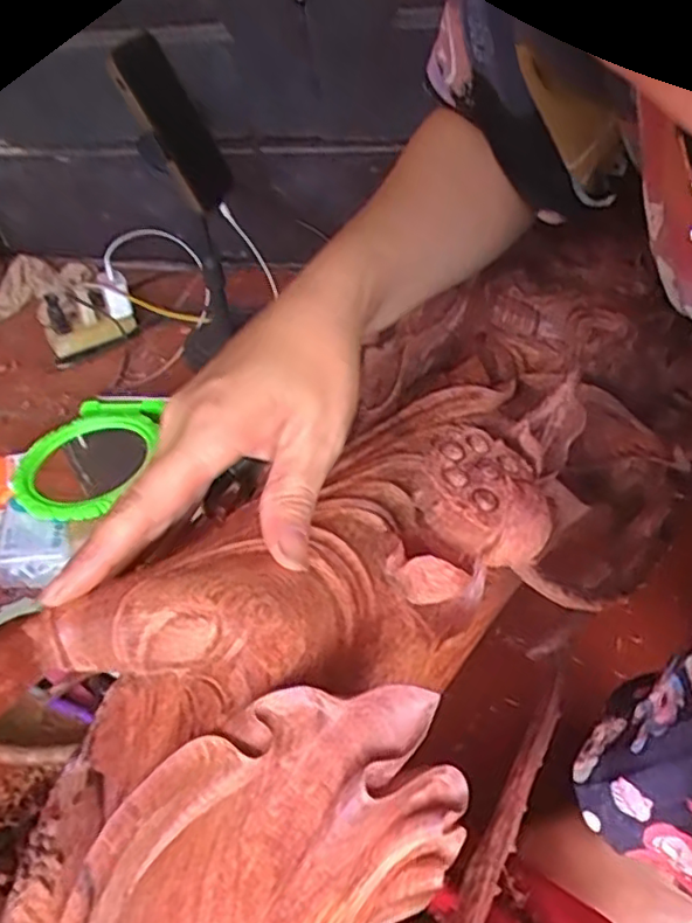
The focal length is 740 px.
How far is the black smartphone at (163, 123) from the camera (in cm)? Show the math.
Opposite edges: (122, 41), (218, 207)
True size parallel to the image plane ~ 17.8 cm
Size in the image = sqrt((218 - 122)**2 + (207 - 41)**2) = 192 px
Depth = focal length * true size / size in the image = 740 * 17.8 / 192 = 68.6 cm
